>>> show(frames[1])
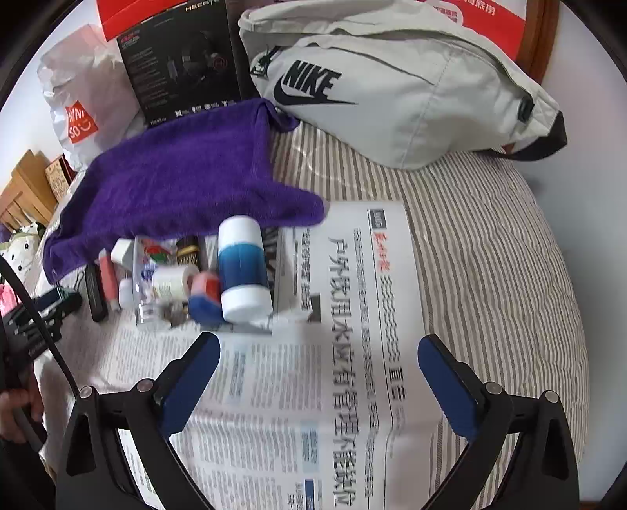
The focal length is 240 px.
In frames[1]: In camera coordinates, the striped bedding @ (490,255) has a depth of 203 millimetres.
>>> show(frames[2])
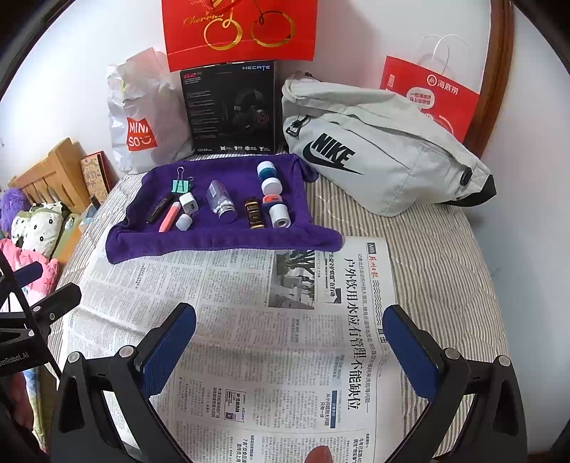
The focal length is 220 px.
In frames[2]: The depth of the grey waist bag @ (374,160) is 319 millimetres.
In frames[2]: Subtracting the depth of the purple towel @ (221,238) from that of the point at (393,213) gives 67 millimetres.
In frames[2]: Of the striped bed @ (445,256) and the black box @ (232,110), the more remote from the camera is the black box.
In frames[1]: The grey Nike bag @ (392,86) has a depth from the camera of 170 millimetres.
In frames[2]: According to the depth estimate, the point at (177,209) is 369 millimetres from the camera.
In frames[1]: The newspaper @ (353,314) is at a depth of 175 millimetres.
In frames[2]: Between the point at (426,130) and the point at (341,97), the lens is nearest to the point at (426,130).
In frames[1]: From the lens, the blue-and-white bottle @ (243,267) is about 160 millimetres away.
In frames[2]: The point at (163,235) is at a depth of 301 millimetres.
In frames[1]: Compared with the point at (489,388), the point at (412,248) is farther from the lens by 132 millimetres.
